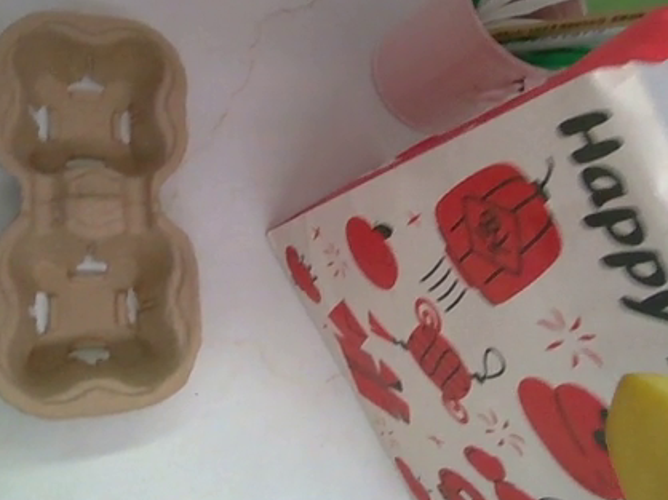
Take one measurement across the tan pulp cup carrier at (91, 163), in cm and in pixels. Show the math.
True size ~ 21.2 cm
Endpoints: (91, 15), (91, 416)
Size in pixels = 416 - 15 = 401 px
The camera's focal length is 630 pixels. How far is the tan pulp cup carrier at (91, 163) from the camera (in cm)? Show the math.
Depth = focal length * true size / size in pixels = 630 * 21.2 / 401 = 33.3 cm
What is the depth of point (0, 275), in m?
0.30
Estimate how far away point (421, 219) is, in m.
0.26
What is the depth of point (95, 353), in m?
0.34
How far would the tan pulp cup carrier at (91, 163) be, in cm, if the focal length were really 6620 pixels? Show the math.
Depth = focal length * true size / size in pixels = 6620 * 21.2 / 401 = 350.0 cm
